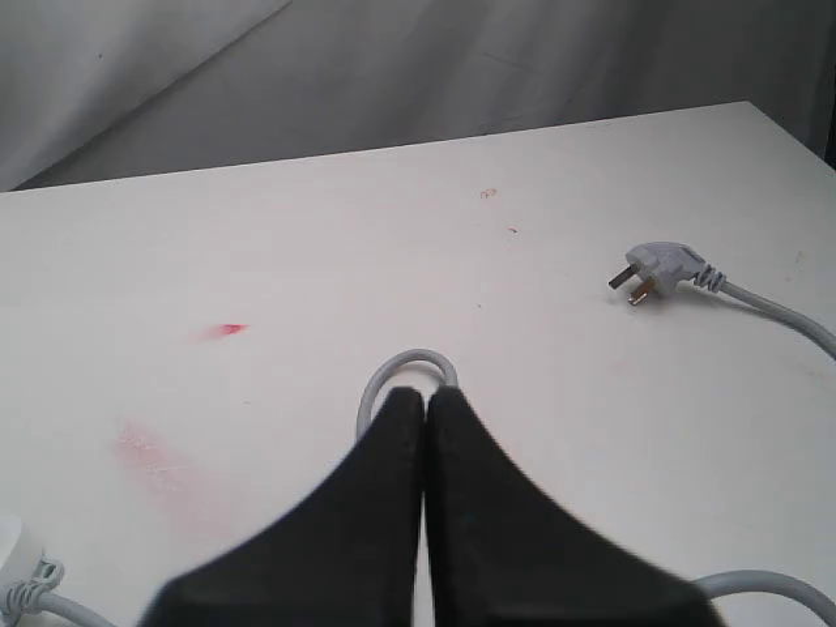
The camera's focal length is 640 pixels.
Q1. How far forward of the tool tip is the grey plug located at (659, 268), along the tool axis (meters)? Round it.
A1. Looking down the gripper's axis, the fingertips are behind the grey plug located at (659, 268) by 0.27 meters.

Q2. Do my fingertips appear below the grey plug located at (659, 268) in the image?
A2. Yes.

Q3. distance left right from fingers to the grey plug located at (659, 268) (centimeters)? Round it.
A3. Taken left-right from the claw, the grey plug located at (659, 268) is located 15 centimeters right.

